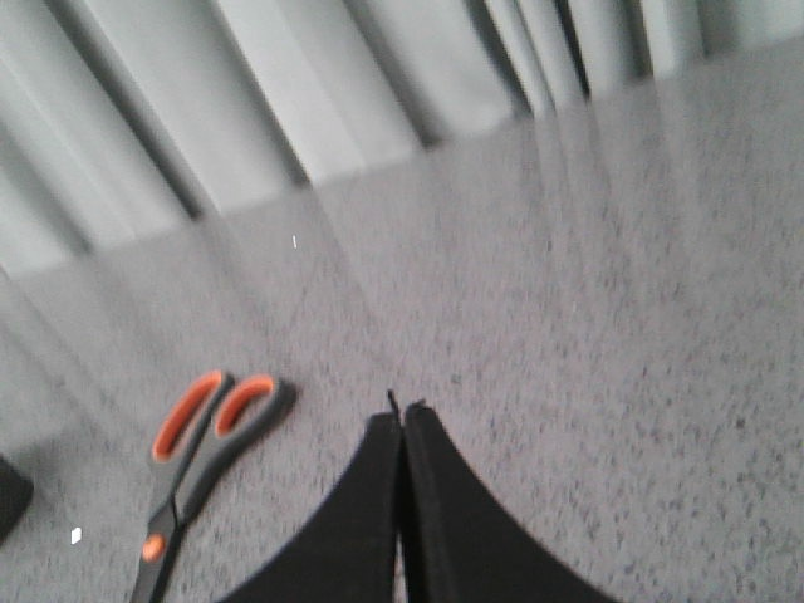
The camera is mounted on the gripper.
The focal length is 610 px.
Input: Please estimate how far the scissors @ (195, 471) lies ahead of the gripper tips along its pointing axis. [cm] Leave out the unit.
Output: 16.3
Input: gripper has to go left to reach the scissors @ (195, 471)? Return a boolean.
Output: True
